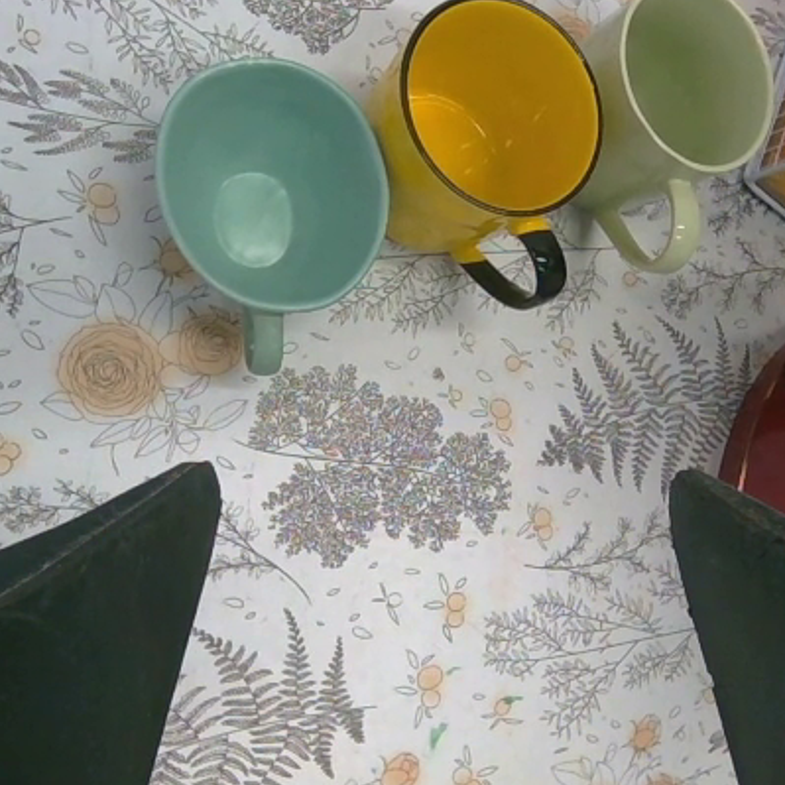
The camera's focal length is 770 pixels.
Operator: Counting sideways only, which of the teal mug at (274,191) or the pale green ceramic mug at (681,67) sits farther from the left side of the frame?
Robot: the pale green ceramic mug
Operator: Would a hand coming straight in from the right edge of the frame pass the pale green ceramic mug at (681,67)'s horizontal position before reaching the yellow mug at (484,113)'s?
Robot: yes
Operator: Scanning the photo from the right edge inward, does the teal mug at (274,191) show up later than the yellow mug at (484,113)?
Robot: yes
